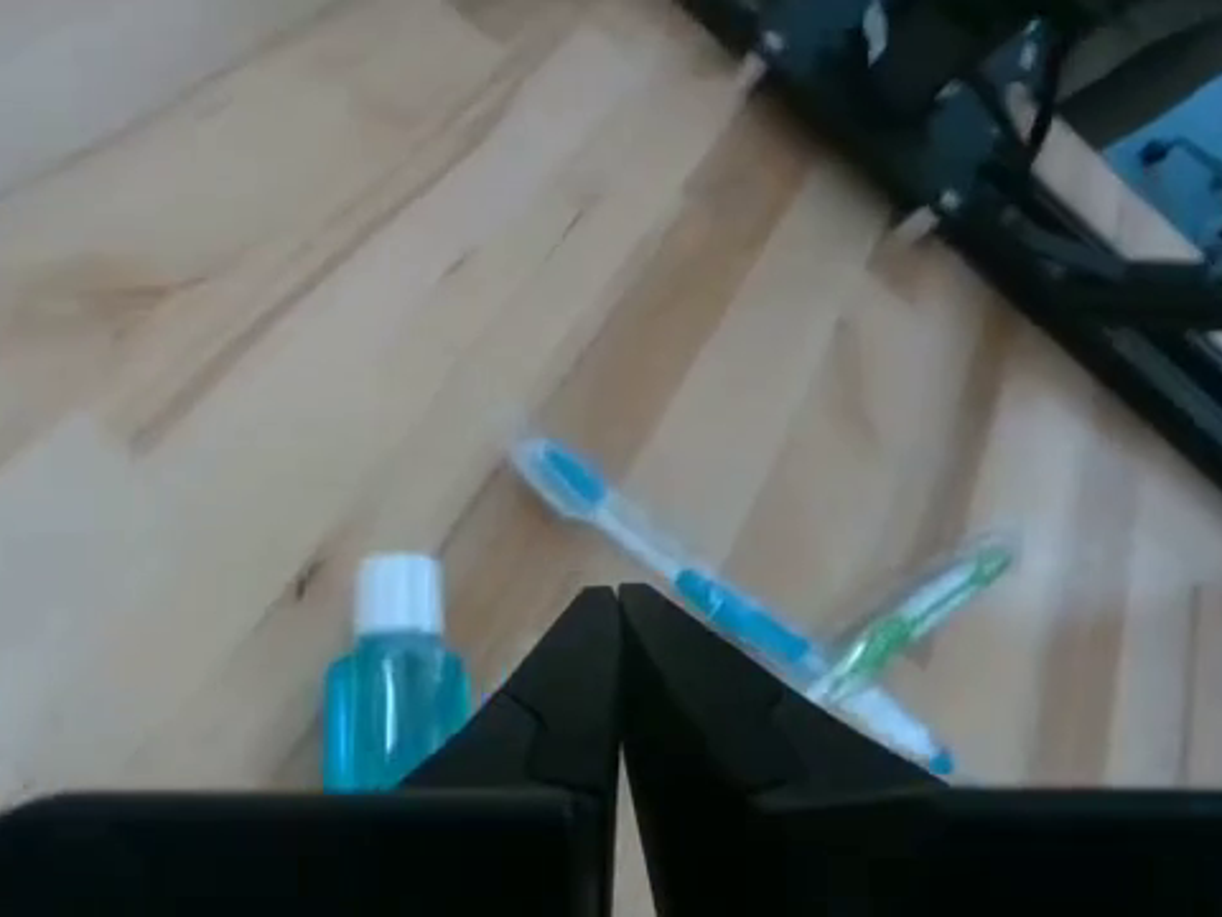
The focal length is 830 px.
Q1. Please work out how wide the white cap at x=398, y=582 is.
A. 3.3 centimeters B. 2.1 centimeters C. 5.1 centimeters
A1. B

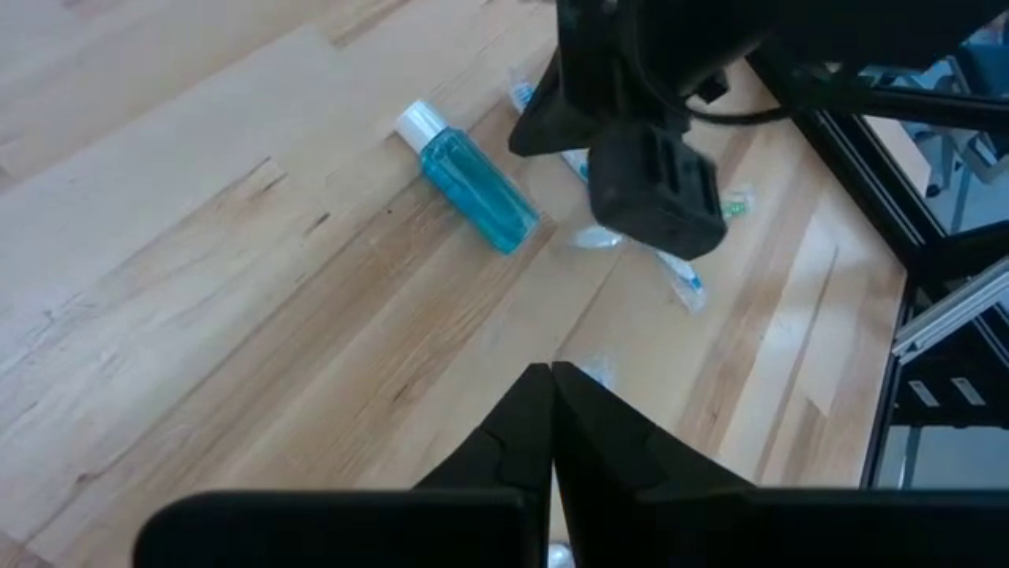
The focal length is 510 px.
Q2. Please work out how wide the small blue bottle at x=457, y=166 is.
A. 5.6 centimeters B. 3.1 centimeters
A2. B

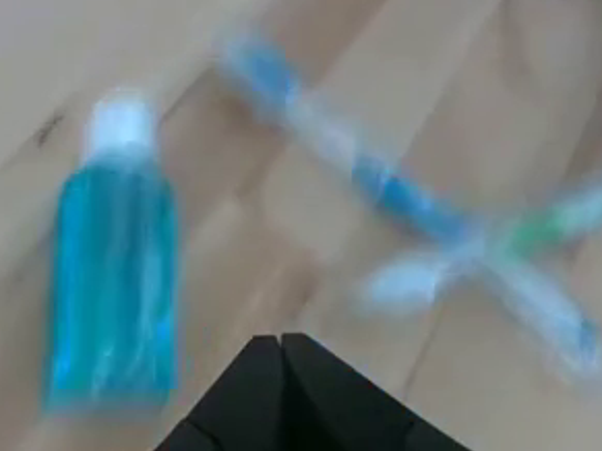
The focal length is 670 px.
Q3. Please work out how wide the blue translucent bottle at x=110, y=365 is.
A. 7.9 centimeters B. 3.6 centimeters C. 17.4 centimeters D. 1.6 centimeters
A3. B

